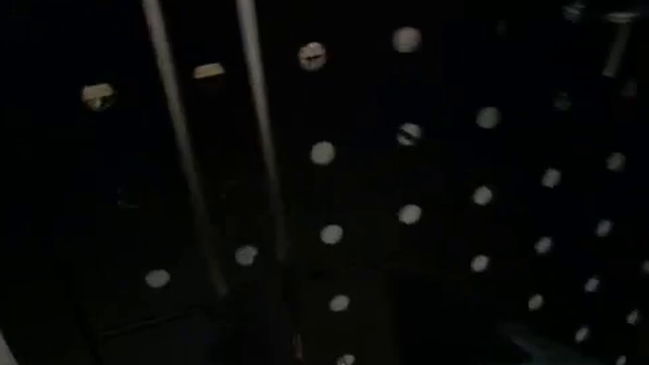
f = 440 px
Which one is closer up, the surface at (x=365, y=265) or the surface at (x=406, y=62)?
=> the surface at (x=406, y=62)
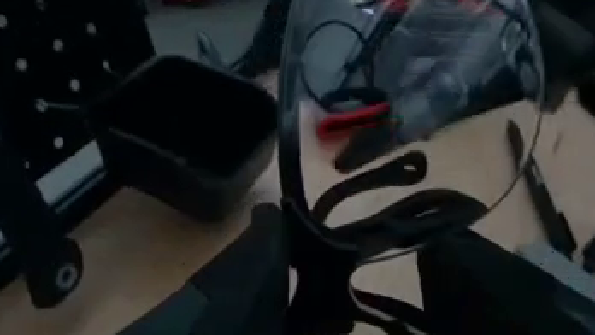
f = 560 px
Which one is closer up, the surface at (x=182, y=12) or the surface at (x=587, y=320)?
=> the surface at (x=587, y=320)
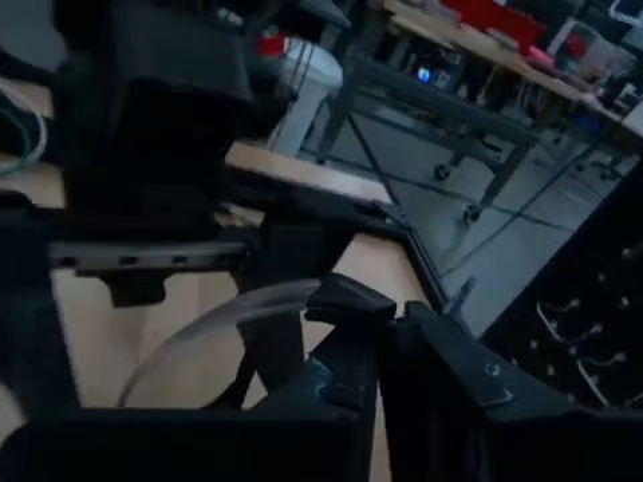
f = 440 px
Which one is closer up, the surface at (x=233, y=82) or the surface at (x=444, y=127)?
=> the surface at (x=233, y=82)
